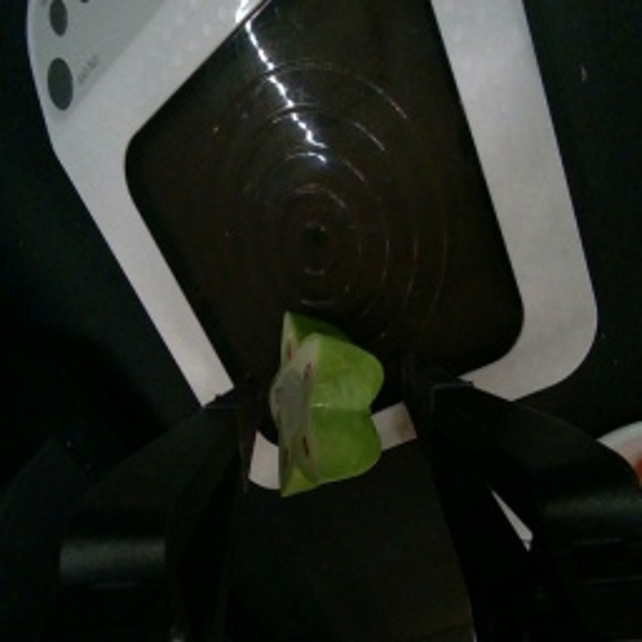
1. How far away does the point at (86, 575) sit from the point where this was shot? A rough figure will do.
roughly 7 centimeters
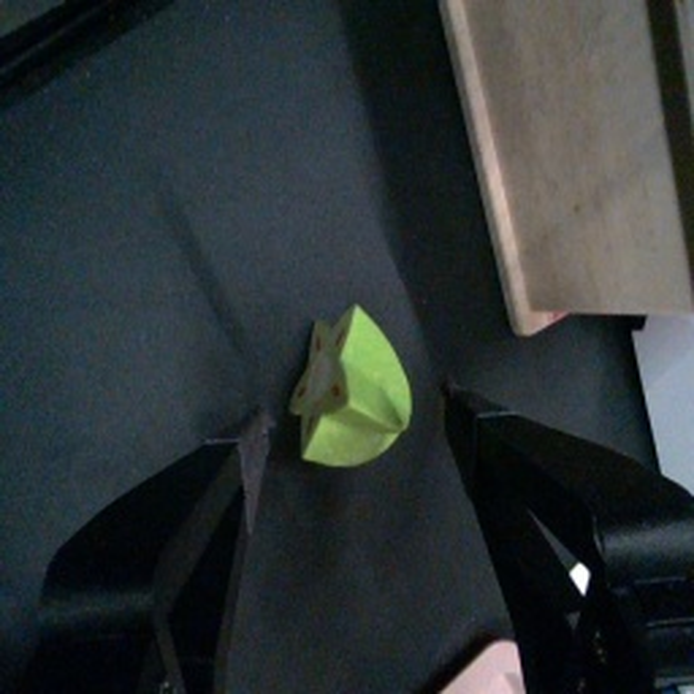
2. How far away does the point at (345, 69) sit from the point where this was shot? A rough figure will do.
roughly 16 centimeters
